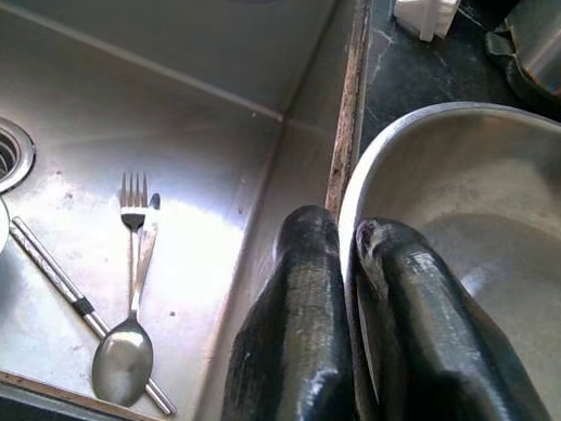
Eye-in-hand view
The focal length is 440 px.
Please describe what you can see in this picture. Two dark gripper fingers are at the rim of a large metal bowl on a dark countertop, beside a stainless steel sink with a fork, a spoon and a thin metal rod-like object lying in it.
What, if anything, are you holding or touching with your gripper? The rim of a large round metal bowl is between my gripper's fingers.
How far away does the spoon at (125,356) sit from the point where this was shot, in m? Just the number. 0.320
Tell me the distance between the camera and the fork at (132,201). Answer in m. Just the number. 0.400
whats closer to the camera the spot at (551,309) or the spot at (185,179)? spot at (551,309)
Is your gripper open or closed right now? Nearly closed
